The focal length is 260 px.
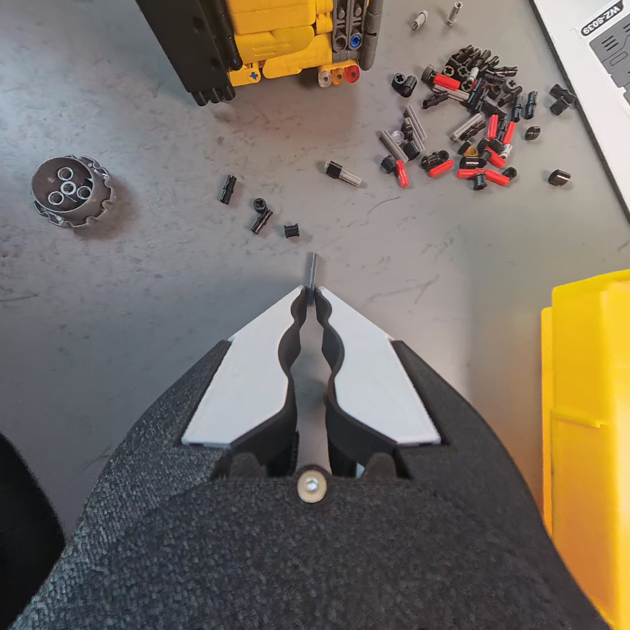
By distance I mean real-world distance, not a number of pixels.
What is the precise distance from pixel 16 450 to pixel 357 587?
7.47 inches

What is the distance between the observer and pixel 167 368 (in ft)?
0.481

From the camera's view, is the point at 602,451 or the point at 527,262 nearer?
the point at 602,451

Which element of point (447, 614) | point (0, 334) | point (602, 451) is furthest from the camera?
point (0, 334)

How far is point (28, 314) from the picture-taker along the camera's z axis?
0.143 m

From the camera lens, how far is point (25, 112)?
5.93 inches

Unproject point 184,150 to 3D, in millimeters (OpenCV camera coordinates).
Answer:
(-77, -97, 157)

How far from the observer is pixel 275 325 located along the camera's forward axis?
0.103m

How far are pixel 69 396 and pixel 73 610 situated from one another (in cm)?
14.1

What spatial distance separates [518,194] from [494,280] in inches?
2.35

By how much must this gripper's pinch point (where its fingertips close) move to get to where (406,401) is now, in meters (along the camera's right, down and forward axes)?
(0.025, 0.038, -0.079)

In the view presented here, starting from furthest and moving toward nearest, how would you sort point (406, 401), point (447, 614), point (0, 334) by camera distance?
point (0, 334) → point (406, 401) → point (447, 614)

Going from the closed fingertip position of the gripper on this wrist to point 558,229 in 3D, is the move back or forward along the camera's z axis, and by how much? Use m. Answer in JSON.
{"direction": "forward", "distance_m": 0.019}

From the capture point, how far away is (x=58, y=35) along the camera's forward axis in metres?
0.155

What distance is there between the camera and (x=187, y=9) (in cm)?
10.5

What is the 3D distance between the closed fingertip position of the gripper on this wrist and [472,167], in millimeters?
126

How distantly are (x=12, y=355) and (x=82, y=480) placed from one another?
0.248ft

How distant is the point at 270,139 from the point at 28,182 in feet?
0.452

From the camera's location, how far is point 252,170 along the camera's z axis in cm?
15.9

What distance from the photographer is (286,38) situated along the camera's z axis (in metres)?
0.127

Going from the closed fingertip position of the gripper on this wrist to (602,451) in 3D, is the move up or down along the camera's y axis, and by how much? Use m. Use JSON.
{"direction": "down", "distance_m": 0.072}

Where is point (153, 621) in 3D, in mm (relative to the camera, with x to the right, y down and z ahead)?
(-23, 43, 37)

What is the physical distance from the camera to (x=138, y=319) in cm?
14.7

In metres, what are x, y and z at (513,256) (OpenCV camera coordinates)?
(0.126, -0.037, 0.168)

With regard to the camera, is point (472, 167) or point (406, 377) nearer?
point (406, 377)

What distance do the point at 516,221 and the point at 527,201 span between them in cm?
1.6

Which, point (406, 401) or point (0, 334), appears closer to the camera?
point (406, 401)
